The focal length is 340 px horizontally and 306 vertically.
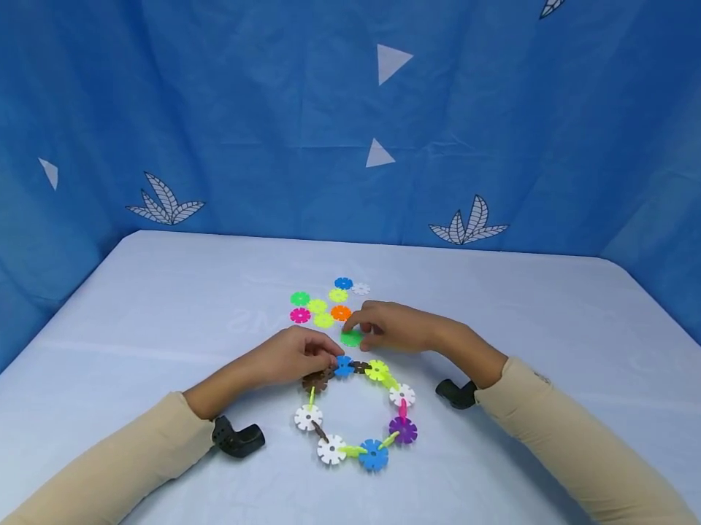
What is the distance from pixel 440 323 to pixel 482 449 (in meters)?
0.165

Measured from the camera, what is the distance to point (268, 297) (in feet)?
1.803

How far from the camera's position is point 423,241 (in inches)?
27.75

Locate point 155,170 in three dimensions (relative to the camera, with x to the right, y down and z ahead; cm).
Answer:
(-34.8, -18.2, 57.5)

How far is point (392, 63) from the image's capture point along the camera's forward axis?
48.2 centimetres

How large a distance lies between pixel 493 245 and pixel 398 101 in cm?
37.6

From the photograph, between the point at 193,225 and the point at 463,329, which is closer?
the point at 463,329

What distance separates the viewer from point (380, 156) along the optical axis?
57.3cm

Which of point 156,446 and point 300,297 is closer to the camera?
point 156,446

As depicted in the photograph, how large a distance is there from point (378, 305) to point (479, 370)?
15.2cm

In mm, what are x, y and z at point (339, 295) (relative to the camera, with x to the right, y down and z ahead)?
(-19, 63, 575)

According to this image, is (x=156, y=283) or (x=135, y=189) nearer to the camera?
(x=156, y=283)

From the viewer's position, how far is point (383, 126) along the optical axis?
1.771ft

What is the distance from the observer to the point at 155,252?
609 millimetres

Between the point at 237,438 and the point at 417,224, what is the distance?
0.502 meters

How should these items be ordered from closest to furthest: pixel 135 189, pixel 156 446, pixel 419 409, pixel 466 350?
pixel 156 446
pixel 466 350
pixel 419 409
pixel 135 189

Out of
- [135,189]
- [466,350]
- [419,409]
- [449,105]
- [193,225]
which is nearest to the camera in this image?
[466,350]

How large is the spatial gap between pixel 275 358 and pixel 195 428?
110mm

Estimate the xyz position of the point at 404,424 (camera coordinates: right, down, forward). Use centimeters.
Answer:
(6.2, 21.1, 39.9)

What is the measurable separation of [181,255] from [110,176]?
0.196 m

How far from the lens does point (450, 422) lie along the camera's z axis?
420mm

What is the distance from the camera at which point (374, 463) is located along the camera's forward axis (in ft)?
1.198

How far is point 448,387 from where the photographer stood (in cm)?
43.8
